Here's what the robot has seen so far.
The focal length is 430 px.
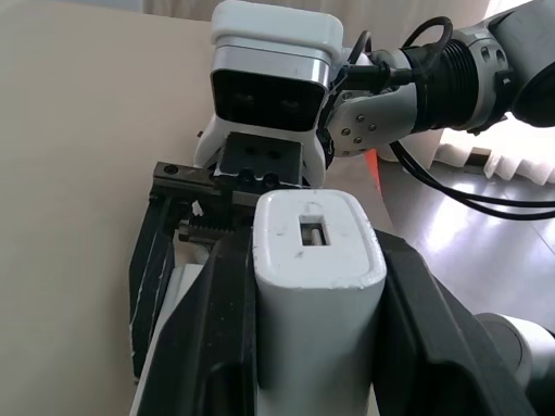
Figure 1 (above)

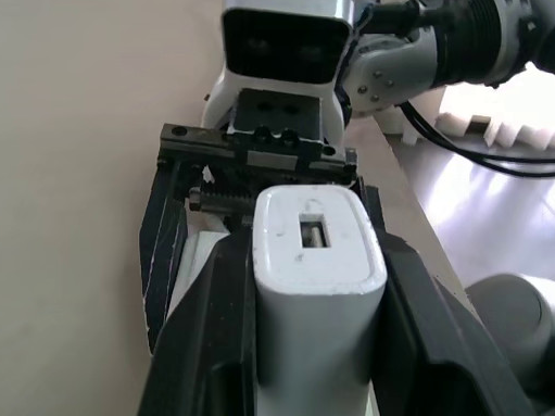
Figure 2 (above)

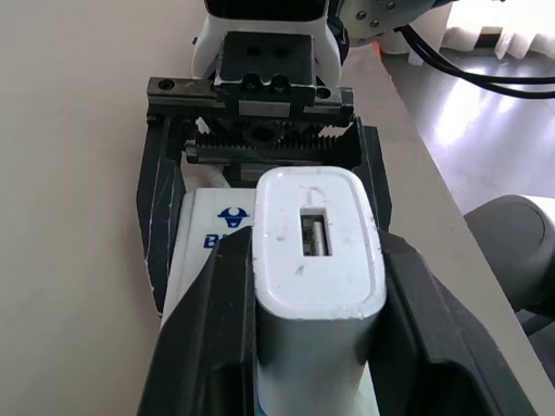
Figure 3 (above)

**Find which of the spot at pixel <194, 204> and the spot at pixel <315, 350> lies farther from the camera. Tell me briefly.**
The spot at pixel <194, 204> lies farther out.

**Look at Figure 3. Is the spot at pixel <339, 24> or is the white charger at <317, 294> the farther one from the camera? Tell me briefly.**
Looks like the spot at pixel <339, 24>.

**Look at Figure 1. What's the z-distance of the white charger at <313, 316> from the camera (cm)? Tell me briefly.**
Its depth is about 7.0 cm.

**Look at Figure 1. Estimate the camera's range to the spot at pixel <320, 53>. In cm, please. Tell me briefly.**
Maybe 15.3 cm.

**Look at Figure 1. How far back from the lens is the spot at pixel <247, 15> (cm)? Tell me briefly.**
The spot at pixel <247, 15> sits about 14.9 cm away.

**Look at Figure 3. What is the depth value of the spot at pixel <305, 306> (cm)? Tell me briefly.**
It's about 7.0 cm away.

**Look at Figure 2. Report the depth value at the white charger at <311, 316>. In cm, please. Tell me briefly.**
Its depth is about 7.0 cm.

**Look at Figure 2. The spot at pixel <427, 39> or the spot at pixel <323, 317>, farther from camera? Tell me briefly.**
It's the spot at pixel <427, 39>.

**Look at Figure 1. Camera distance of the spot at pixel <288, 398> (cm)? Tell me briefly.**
I'd say 7.7 cm.

